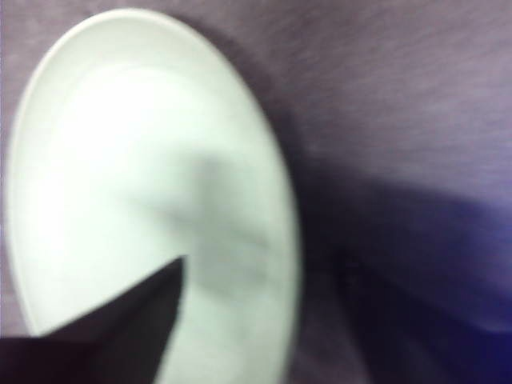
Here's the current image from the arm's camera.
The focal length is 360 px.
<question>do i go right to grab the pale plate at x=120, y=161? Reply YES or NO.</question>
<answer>NO</answer>
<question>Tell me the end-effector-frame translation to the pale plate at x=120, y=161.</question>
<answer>left: 2.9 in / up: 0.8 in / forward: 2.6 in</answer>
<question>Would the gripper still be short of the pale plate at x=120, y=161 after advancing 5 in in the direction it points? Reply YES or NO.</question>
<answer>NO</answer>
